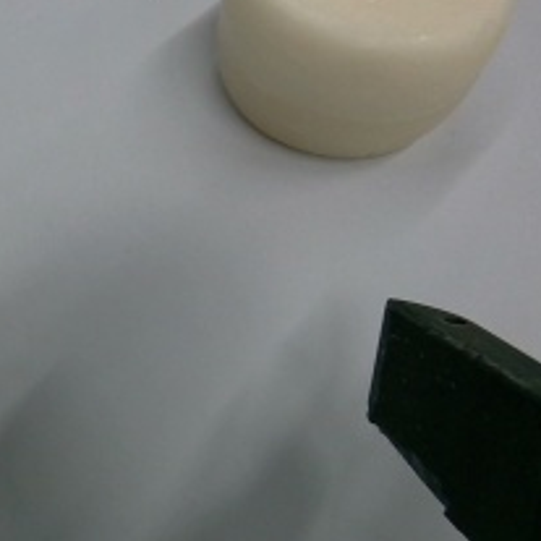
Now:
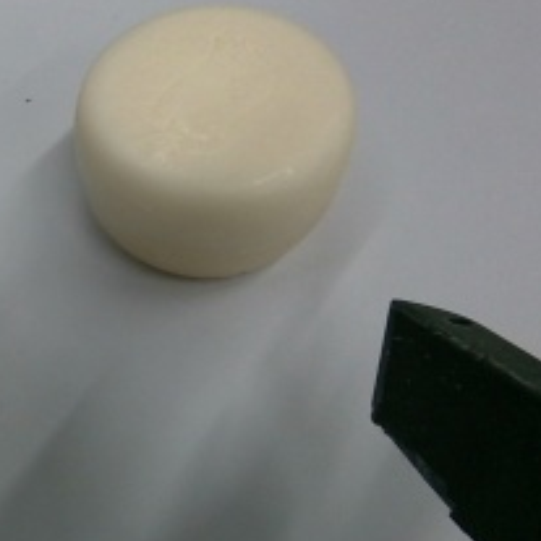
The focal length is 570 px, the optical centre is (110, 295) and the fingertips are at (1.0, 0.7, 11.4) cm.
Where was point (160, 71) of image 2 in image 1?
out of view
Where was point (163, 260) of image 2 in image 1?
[293, 129]
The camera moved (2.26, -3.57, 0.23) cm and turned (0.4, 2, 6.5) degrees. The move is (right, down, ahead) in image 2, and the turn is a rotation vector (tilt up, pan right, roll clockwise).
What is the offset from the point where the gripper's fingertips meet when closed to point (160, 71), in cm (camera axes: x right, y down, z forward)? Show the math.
Same point in image 1: out of view, so can't triangulate
Depth by eye ~ 13.0 cm
Right of the camera = (x - centre x) * depth / focal length = (160 - 110) * 13.0 / 570 = 1.1 cm
Down from the camera = (y - centre y) * depth / focal length = (71 - 295) * 13.0 / 570 = -5.1 cm
From the fingertips = (right, down, depth) - fingertips = (1.1, -5.1, 13.0) - (1.0, 0.7, 11.4) = (0.1, -5.8, 1.6) cm
Between the fingers? no
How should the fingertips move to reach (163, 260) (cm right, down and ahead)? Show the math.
Same point in image 1: (293, 129)
Lens distortion: small
Without the rotation = (293, 129) rotated by (-0.4, -2, -6.5) degrees = (252, 117)
Disparity in y = 117 - 260 = -143 px
Pixels from centre = 117 - 295 = -178 px
Depth = (focal length * move down - pixels from centre * move ahead) / disparity = (570 * (-3.57) - (-178) * 0.23) / (-143) = (-2034.9 - (-40.94)) / (-143) = -1993.96 / (-143) = 13.9 cm
Right of the camera = (x - centre x) * depth / focal length = (163 - 110) * 13.9 / 570 = 1.3 cm
Down from the camera = (y - centre y) * depth / focal length = (260 - 295) * 13.9 / 570 = -0.9 cm
From the fingertips = (right, down, depth) - fingertips = (1.3, -0.9, 13.9) - (1.0, 0.7, 11.4) = (0.3, -1.6, 2.5) cm
Between the fingers? no
